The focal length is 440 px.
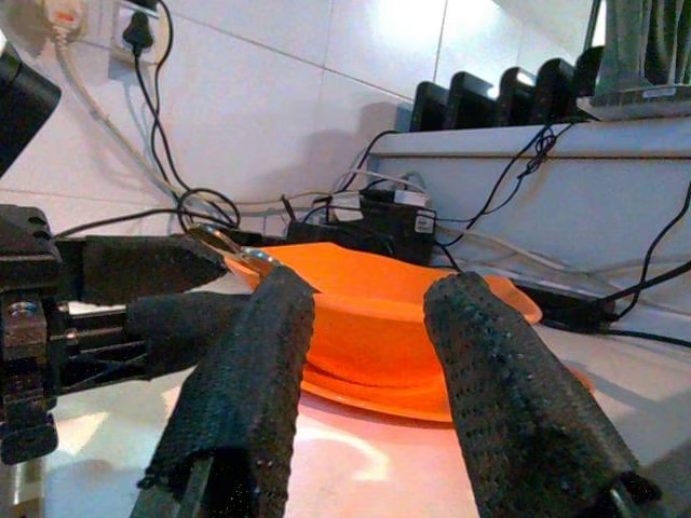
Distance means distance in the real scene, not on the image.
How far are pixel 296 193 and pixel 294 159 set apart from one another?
0.062 m

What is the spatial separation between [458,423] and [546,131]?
562 mm

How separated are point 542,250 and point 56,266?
0.559 meters

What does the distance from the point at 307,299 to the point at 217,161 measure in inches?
25.47

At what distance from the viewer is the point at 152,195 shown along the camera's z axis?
0.649 m

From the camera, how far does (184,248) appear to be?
0.178 meters

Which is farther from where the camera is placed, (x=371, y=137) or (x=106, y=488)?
(x=371, y=137)

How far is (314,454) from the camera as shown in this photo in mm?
186

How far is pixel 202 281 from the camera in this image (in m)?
0.188

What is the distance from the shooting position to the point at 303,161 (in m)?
0.786

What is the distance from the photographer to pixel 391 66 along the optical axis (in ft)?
2.811

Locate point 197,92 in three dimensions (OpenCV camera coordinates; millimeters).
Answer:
(-226, -248, 656)

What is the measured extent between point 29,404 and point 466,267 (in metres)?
0.590

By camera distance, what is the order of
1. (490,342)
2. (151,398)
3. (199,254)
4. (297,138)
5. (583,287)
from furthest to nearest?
(297,138)
(583,287)
(151,398)
(199,254)
(490,342)

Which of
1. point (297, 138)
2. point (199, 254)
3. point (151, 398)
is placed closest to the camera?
point (199, 254)

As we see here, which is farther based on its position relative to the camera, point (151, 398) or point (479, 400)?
point (151, 398)

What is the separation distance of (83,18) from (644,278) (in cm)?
74.2

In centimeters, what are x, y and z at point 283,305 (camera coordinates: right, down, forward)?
(-1.2, 1.0, 8.4)

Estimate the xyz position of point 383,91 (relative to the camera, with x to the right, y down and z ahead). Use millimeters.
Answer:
(77, -326, 856)

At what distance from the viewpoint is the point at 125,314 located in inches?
4.98

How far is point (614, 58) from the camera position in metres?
0.583

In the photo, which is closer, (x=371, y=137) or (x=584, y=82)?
(x=584, y=82)

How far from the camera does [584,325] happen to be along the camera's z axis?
47.6 cm
